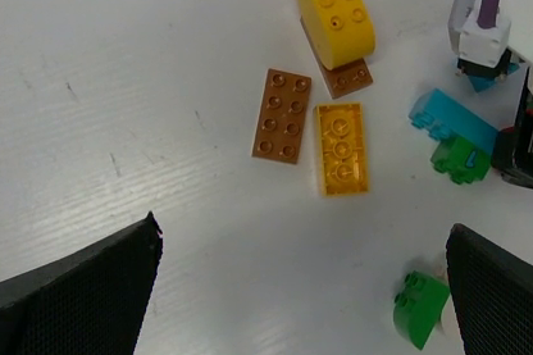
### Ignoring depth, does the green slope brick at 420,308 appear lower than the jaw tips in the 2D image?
yes

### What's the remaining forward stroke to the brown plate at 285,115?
17.3 centimeters

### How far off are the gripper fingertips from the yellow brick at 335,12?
21.3 centimeters

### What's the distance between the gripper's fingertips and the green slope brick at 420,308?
21.8 centimeters

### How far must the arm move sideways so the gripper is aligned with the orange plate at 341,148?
1.9 centimeters to the right

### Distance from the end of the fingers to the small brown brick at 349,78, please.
23.1 centimeters

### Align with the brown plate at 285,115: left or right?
left

